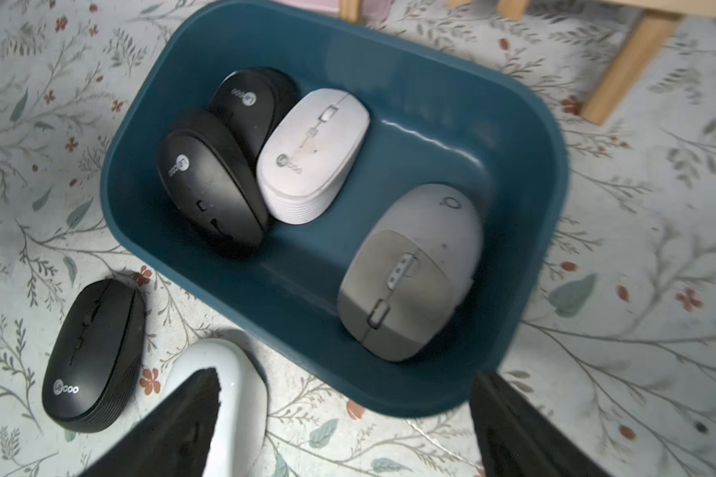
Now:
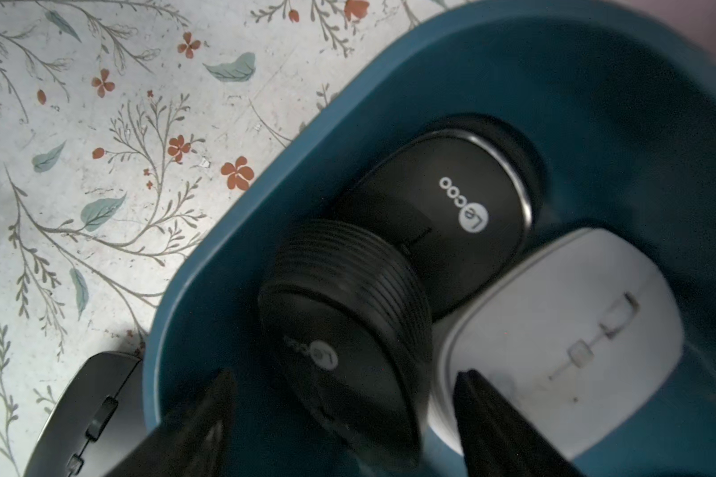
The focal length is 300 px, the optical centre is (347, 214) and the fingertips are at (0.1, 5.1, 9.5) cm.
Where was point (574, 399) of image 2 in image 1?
[314, 150]
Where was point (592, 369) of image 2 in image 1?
[319, 136]
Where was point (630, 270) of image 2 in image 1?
[332, 97]
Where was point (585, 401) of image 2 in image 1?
[320, 150]
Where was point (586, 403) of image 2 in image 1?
[321, 150]
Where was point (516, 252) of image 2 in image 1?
[276, 108]
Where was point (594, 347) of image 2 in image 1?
[317, 128]
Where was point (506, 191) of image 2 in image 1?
[259, 82]
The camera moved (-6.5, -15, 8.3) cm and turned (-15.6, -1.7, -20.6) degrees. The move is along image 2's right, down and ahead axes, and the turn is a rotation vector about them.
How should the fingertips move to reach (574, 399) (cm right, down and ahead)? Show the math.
In image 1: (314, 150)
Lens distortion: small
Corrected for the turn = (314, 150) rotated by (15.6, 1.7, 20.6) degrees = (363, 52)
Shift in y = 52 - 399 = -347 px
Pixels from centre = 52 - 214 = -162 px
Depth = (focal length · move down - pixels from centre · move ahead) / shift = (300 · (-15) - (-162) · 8.3) / (-347) = (-4500 - (-1344.6)) / (-347) = -3155.4 / (-347) = 9.1 cm
Right of the camera ≈ 6.9 cm
Down from the camera ≈ 5.2 cm
From the fingertips = (right, down, depth) - fingertips = (6.9, 5.2, 9.1) - (0.1, 5.1, 9.5) = (6.8, 0.1, -0.4) cm
Is that point where the fingertips would close? no
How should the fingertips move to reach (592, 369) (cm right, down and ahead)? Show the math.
In image 1: (319, 136)
Lens distortion: small
Corrected for the turn = (319, 136) rotated by (15.6, 1.7, 20.6) degrees = (373, 37)
Shift in y = 37 - 369 = -332 px
Pixels from centre = 37 - 214 = -177 px
Depth = (focal length · move down - pixels from centre · move ahead) / shift = (300 · (-15) - (-177) · 8.3) / (-332) = (-4500 - (-1469.1)) / (-332) = -3030.9 / (-332) = 9.1 cm
Right of the camera ≈ 7.5 cm
Down from the camera ≈ 4.4 cm
From the fingertips = (right, down, depth) - fingertips = (7.5, 4.4, 9.1) - (0.1, 5.1, 9.5) = (7.4, -0.7, -0.4) cm
Is that point where the fingertips would close? no
